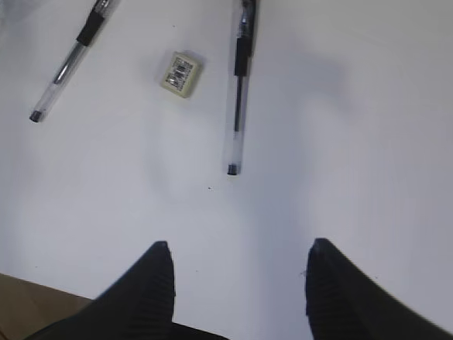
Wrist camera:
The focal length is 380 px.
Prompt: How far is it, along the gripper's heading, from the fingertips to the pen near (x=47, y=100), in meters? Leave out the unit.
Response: 0.25

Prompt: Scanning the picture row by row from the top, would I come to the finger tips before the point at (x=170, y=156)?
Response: no

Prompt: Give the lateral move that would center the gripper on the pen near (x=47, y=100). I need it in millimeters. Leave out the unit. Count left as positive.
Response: +167

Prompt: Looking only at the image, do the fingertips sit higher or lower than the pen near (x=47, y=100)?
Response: lower

